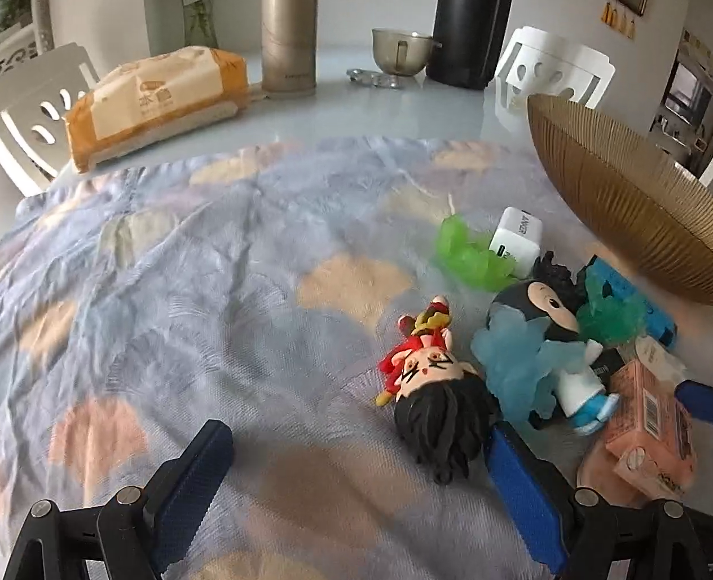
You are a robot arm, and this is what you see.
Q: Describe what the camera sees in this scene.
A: A table partly covered by a patterned cloth holds a cluster of small toys and other little items on the right, near a large ribbed gold-brown bowl. Two dark gripper fingers with blue inner pads reach in from the bottom. Behind the cloth are an orange and white package, a metal cup and some tall containers, with white chairs around the table.
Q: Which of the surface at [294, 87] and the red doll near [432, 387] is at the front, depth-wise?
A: red doll near [432, 387]
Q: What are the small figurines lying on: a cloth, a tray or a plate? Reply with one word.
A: Cloth
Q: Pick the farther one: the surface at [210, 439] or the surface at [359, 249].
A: surface at [359, 249]
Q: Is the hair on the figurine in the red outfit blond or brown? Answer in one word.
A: Black
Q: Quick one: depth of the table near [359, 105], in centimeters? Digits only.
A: 37.6
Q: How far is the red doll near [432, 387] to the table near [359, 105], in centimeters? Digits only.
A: 37.0
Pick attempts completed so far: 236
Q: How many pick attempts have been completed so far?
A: 236 pick attempts
